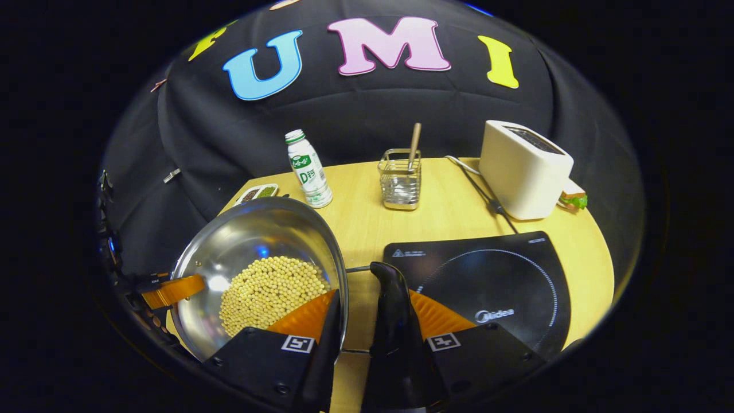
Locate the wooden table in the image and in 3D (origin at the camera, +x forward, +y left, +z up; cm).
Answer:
[448,212], at (34.0, -16.1, -0.2)

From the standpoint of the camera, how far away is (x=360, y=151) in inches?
24.87

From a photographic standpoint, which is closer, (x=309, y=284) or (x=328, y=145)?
(x=309, y=284)

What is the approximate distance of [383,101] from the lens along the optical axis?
1.617 ft

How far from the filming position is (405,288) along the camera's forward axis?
0.374ft

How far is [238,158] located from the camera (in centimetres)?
62.4

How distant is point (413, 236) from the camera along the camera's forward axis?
31.2cm

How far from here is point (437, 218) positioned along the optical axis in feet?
1.095

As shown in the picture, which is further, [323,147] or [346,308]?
[323,147]

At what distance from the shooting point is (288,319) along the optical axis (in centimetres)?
8.1

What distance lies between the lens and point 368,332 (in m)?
0.190

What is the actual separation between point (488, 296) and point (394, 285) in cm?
13.7

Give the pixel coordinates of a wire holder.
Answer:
(400, 186)

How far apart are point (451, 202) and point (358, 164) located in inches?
12.75

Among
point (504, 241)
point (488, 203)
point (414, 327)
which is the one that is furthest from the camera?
point (488, 203)

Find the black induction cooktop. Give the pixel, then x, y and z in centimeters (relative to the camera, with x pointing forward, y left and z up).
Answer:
(493, 287), at (16.1, -14.9, -10.1)

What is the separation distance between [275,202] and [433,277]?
21.0 cm

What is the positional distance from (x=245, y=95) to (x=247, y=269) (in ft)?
2.213

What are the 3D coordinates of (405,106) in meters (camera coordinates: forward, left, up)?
(0.502, -0.126, 0.393)

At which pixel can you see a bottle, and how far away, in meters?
(309, 169), 0.353 meters

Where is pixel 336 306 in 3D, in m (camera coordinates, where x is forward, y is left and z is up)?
(0.102, 0.019, -0.069)
